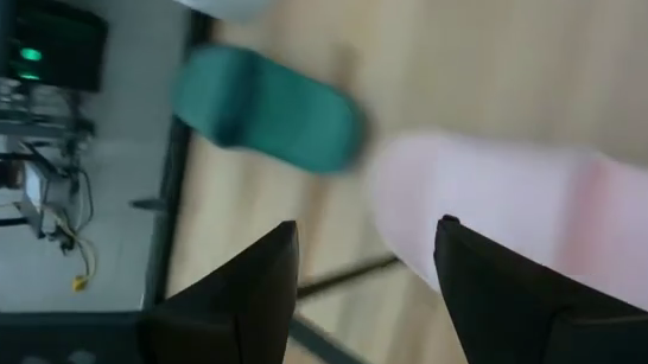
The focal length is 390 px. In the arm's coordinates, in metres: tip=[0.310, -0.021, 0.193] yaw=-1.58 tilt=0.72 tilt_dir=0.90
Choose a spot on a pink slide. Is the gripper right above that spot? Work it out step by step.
Pink slide: at (599, 217)
Going straight down, the gripper lands at: (483, 215)
Offset right in the image ~ 0.057 m
Offset up in the image ~ 0.000 m
Image right, in the arm's axes = (cos(yaw), sin(yaw)) = (cos(-1.58), sin(-1.58)) = (-0.009, -1.000)
Image up, in the arm's axes = (-sin(yaw), cos(yaw)) = (1.000, -0.009)
Move = offset right * image right + offset up * image up = 0.057 * (-0.009, -1.000) + 0.000 * (1.000, -0.009) = (-0.001, -0.057) m
Goal = tip + move = (0.310, -0.021) + (-0.001, -0.057) = (0.309, -0.078) m
Distance to move = sqrt((-0.001)**2 + (-0.057)**2) = 0.057 m
Lined up (within 0.02 m)? 0.057 >= 0.02, so no
